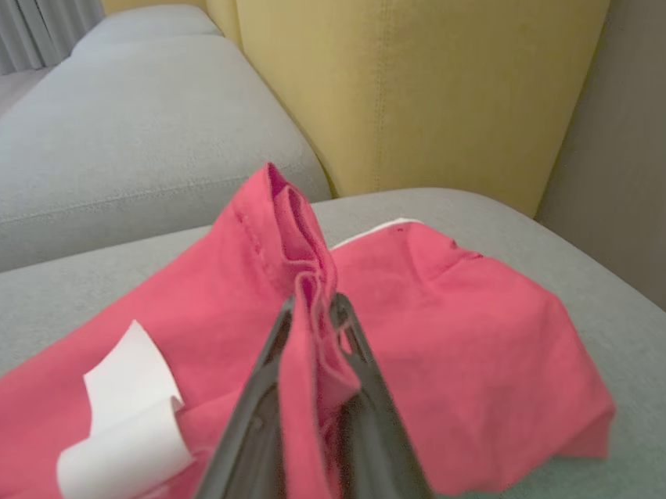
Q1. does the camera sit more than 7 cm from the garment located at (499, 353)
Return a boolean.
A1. True

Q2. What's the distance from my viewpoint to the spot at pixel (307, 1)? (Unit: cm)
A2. 54.8 cm.

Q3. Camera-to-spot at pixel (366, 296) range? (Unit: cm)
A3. 20.0 cm.

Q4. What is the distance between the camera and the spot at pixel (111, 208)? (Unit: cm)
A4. 45.7 cm.

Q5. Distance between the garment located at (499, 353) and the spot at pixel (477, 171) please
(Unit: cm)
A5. 40.0 cm.

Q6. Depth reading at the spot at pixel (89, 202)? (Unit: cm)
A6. 45.2 cm.

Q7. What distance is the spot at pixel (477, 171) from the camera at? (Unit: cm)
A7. 51.6 cm.

